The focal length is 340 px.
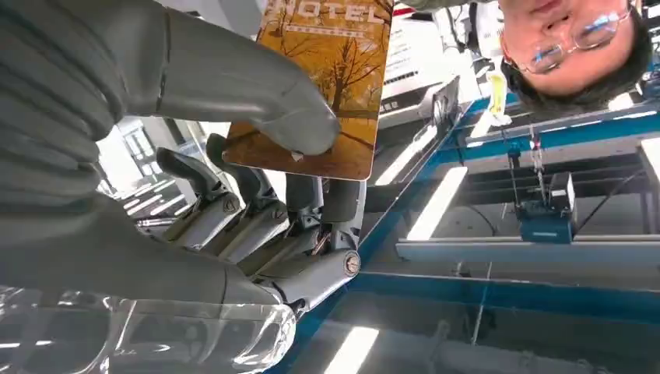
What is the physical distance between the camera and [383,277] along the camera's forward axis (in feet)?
8.06

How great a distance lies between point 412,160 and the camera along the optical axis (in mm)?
4940

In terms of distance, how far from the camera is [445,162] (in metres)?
4.73

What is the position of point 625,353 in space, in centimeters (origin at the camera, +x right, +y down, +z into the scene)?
(152.1, 84.4, 172.5)

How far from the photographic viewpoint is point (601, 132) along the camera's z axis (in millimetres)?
3634

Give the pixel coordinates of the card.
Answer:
(331, 85)

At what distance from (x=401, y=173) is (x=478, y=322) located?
2799mm

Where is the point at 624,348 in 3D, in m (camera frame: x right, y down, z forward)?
(1.534, 0.828, 1.743)

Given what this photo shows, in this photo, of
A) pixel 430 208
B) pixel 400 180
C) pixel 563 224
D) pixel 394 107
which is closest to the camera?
pixel 563 224

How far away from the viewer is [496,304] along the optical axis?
2163 millimetres

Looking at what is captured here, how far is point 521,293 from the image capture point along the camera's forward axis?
2.05 metres

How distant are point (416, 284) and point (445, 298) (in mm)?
210

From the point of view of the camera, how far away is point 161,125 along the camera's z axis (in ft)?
12.34

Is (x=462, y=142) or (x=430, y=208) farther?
(x=462, y=142)

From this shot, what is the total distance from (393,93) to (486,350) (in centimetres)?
660.4

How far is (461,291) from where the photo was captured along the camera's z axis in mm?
2225

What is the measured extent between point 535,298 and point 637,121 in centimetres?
274.3

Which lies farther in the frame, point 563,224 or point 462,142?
point 462,142
